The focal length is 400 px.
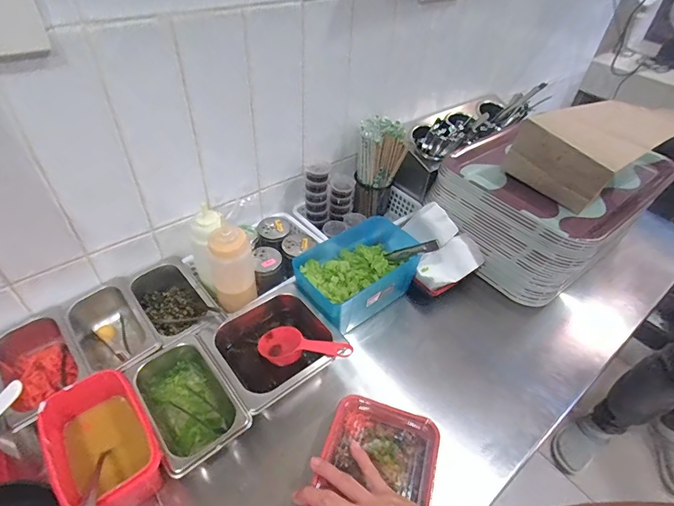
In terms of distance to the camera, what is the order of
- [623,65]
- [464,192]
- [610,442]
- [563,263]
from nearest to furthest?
1. [563,263]
2. [464,192]
3. [610,442]
4. [623,65]

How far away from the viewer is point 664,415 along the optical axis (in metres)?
1.268

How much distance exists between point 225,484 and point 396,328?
352 mm

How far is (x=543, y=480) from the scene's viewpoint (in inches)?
49.36

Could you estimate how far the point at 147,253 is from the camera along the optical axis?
689mm

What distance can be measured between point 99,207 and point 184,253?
6.38 inches

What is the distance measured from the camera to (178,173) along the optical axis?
24.91 inches

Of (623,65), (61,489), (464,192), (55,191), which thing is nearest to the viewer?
(61,489)

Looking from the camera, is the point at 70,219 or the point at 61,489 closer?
the point at 61,489

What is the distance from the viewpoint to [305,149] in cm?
76.8

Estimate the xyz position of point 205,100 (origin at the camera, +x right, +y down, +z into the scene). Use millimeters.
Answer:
(-196, -227, 596)

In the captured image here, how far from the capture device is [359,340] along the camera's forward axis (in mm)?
674

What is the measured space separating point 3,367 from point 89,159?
0.330m

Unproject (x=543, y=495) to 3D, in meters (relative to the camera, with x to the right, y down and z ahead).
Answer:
(0.635, 0.746, 1.231)

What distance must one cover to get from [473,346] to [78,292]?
66.7 cm

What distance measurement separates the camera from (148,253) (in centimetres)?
69.0

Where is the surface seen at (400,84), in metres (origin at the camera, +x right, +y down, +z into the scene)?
(0.135, -0.357, 0.851)

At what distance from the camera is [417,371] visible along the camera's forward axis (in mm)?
652

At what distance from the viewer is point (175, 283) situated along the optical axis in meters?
0.740

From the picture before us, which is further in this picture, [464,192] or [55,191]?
[464,192]

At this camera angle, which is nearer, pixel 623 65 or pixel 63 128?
pixel 63 128

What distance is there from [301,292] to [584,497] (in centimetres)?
122.1

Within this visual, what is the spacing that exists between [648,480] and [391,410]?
1240mm
